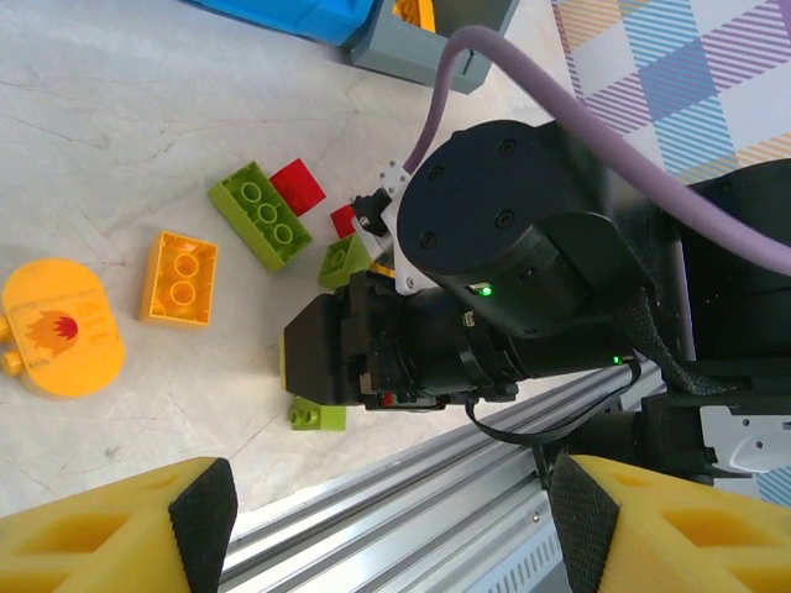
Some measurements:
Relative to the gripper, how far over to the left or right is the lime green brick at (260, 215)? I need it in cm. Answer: left: 8.0cm
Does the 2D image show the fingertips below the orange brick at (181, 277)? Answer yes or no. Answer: yes
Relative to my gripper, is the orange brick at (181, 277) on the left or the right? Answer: left
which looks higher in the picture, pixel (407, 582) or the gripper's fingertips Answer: the gripper's fingertips
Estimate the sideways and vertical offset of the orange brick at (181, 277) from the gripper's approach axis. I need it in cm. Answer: left: 11.2cm, down: 3.2cm
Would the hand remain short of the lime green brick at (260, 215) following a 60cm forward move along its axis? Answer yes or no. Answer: no
